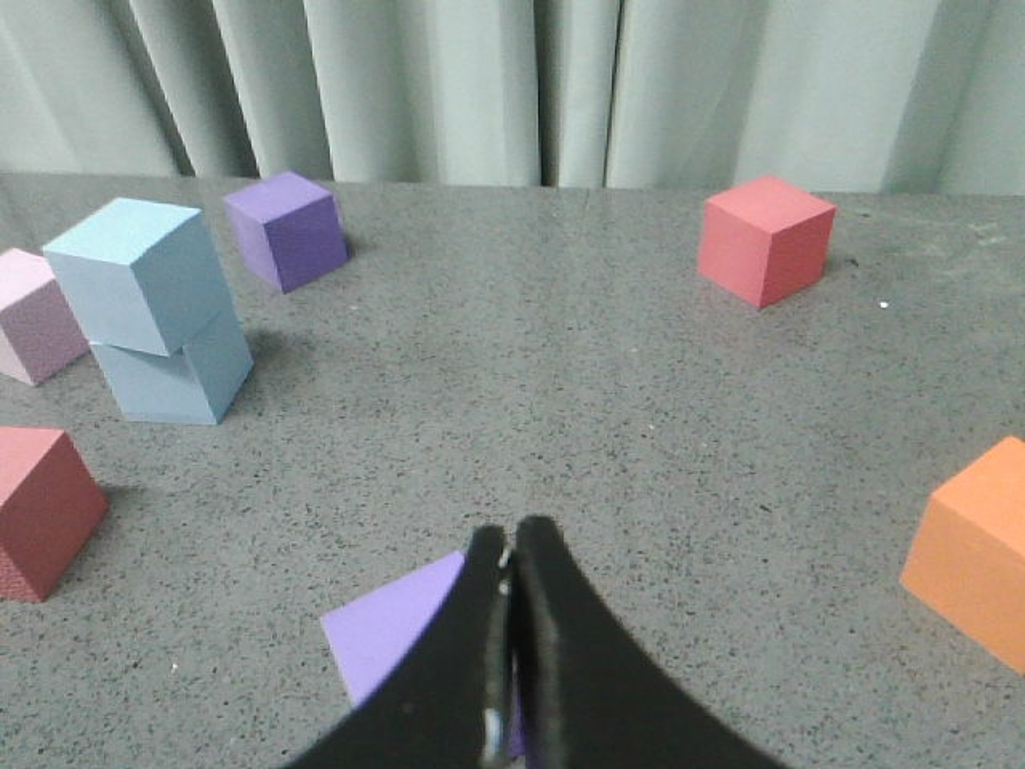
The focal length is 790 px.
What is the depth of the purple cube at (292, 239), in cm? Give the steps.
Actual size ≈ 8.3 cm
Endpoints: (271, 178), (307, 281)
Size in the image = √((307 − 271)² + (281 − 178)²) = 109 px
Distance from the camera = focal length × actual size ÷ size in the image = 790 × 8.3 ÷ 109 = 60.2 cm
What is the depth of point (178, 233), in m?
0.431
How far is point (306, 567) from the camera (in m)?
0.400
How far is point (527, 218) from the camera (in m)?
0.665
